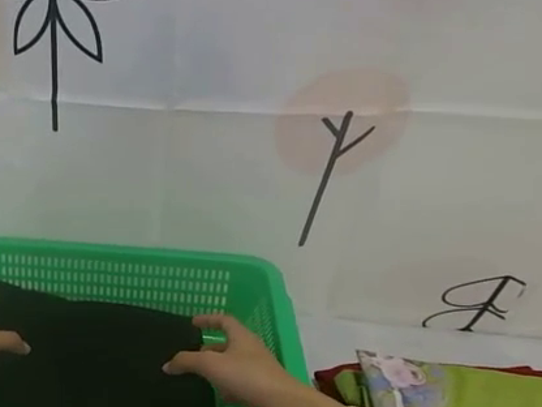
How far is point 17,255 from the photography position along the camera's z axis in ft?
2.086

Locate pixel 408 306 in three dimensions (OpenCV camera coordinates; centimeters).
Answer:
(14.6, 12.7, 74.9)

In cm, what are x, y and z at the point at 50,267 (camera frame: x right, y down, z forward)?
(-23.8, 7.8, 64.4)

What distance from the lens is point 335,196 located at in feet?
2.089

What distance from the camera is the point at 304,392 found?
0.436 m

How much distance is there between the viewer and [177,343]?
87.2 centimetres

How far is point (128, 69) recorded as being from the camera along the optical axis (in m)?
0.525

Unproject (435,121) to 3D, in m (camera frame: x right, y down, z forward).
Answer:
(0.136, -0.078, 0.600)

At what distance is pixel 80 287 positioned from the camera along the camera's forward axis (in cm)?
64.6

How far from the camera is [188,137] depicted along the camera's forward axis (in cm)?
57.8

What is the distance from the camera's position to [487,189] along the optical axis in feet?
2.125

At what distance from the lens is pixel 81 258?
65.5cm
